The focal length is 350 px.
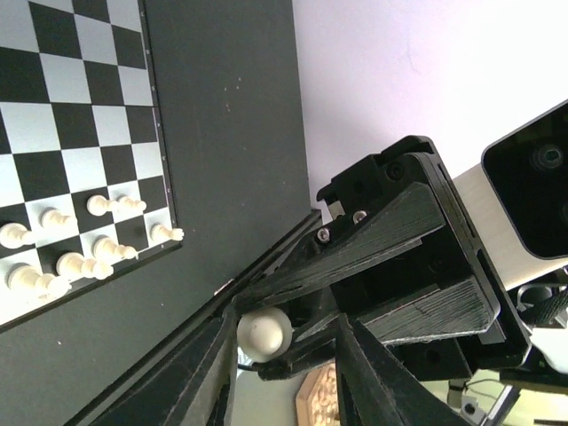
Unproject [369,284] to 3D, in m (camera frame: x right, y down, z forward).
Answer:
(0.036, 0.030, 0.151)

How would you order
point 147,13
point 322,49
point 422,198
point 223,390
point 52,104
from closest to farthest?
point 223,390, point 422,198, point 52,104, point 147,13, point 322,49

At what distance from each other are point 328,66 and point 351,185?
596mm

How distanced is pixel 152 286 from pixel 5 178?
0.167m

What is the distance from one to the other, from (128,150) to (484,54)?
58.8cm

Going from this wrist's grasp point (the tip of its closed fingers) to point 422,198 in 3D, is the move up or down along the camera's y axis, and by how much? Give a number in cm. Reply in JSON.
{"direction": "up", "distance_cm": 3.9}

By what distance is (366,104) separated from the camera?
0.683 metres

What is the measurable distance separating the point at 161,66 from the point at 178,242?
0.592 ft

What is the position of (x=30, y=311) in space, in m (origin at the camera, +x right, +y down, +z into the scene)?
(-0.173, 0.065, 0.234)

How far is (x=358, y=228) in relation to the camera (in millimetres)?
116

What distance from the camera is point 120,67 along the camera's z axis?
0.945 ft

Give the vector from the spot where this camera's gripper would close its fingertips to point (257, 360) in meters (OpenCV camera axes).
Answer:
(-0.009, 0.008, 0.004)

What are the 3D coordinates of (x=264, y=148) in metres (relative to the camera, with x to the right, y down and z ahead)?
(-0.033, -0.106, 0.554)

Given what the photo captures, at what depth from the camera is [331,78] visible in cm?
69.6

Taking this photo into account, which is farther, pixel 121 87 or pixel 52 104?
pixel 121 87

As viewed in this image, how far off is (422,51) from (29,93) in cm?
60.7

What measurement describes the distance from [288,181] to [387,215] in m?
0.525

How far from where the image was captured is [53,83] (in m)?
0.240

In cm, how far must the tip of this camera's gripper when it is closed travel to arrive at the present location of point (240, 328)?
1.4

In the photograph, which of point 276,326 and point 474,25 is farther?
point 474,25

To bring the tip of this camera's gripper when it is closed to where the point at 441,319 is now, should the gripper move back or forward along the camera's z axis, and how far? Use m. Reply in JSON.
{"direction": "forward", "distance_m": 0.018}

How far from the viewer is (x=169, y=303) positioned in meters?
0.371

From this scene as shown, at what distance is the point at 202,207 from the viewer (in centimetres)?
41.7

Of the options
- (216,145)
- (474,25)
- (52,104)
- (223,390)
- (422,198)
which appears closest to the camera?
(223,390)

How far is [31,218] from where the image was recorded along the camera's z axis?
23.0cm

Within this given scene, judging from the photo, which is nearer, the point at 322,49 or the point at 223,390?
the point at 223,390

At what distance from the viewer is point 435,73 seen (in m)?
0.618
